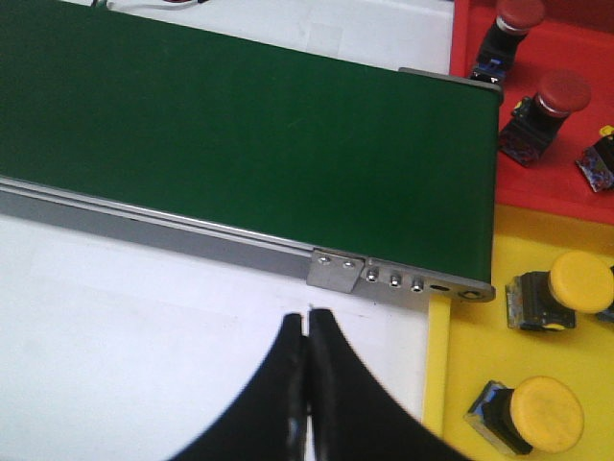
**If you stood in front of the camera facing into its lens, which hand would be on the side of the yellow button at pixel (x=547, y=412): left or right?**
left

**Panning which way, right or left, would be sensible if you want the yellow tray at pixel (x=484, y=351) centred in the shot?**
right

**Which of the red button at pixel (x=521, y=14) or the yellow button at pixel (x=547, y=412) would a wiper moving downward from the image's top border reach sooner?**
the red button

